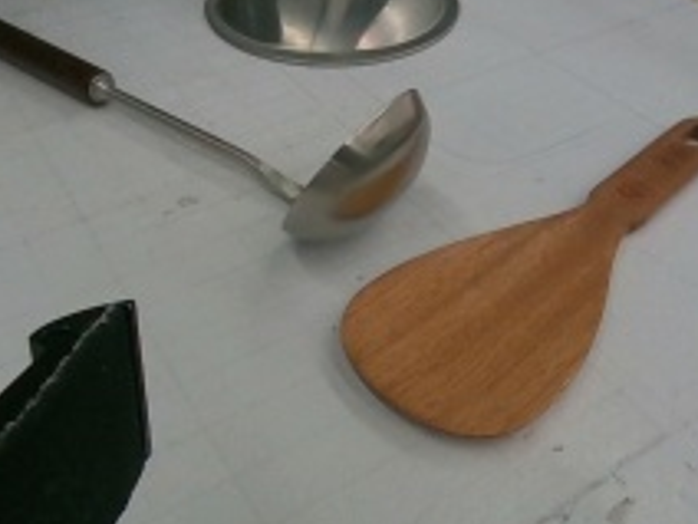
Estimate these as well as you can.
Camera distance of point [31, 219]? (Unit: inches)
11.4 in
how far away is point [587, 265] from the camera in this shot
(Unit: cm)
26.1 cm
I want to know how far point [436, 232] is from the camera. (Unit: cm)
28.5 cm
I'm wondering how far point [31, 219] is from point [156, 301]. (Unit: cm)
7.5 cm
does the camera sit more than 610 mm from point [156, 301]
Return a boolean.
false
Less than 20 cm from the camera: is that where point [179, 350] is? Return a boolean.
false
